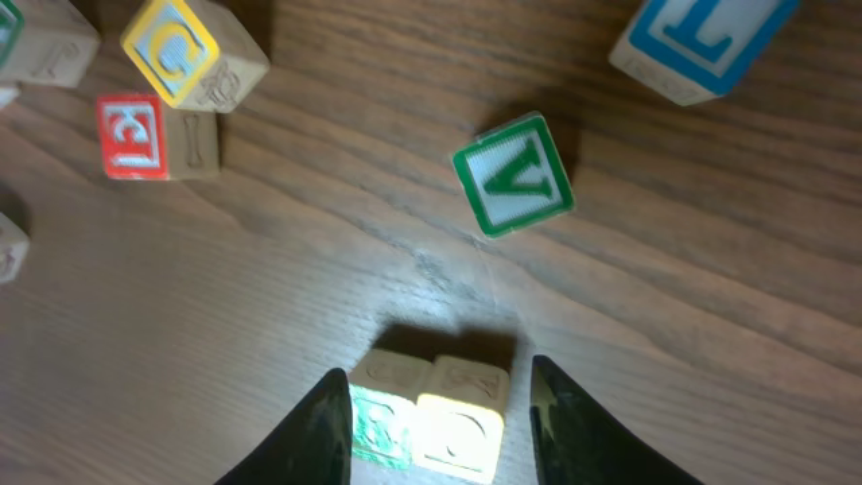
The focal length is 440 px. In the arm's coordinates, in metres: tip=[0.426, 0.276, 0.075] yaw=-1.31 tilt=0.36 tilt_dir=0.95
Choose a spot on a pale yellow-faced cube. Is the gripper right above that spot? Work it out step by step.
Pale yellow-faced cube: at (465, 395)
Going straight down, the gripper lands at: (475, 299)
Offset right in the image ≈ 0.000 m
Offset up in the image ≈ -0.028 m
Image right, in the arm's axes = (cos(yaw), sin(yaw)) = (cos(-1.31), sin(-1.31)) = (0.258, -0.966)
Image up, in the arm's axes = (-sin(yaw), cos(yaw)) = (0.966, 0.258)
Move = offset right × image right + offset up × image up = 0.000 × (0.258, -0.966) + (-0.028) × (0.966, 0.258) = (-0.027, -0.007) m
Goal = tip + move = (0.426, 0.276) + (-0.027, -0.007) = (0.399, 0.269) m
Distance to move = √((-0.027)² + (-0.007)²) = 0.028 m
Lined up (within 0.02 m)? 0.028 ≥ 0.02, so no
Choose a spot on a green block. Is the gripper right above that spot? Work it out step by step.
Green block: at (509, 170)
Going straight down, the gripper lands at: (475, 299)
Offset right in the image ≈ 0.013 m
Offset up in the image ≈ 0.050 m
Image right, in the arm's axes = (cos(yaw), sin(yaw)) = (cos(-1.31), sin(-1.31)) = (0.258, -0.966)
Image up, in the arm's axes = (-sin(yaw), cos(yaw)) = (0.966, 0.258)
Move = offset right × image right + offset up × image up = 0.013 × (0.258, -0.966) + 0.050 × (0.966, 0.258) = (0.052, 0.000) m
Goal = tip + move = (0.426, 0.276) + (0.052, 0.000) = (0.478, 0.276) m
Distance to move = √(0.052² + 0.000²) = 0.052 m
Lined up (within 0.02 m)? 0.052 ≥ 0.02, so no
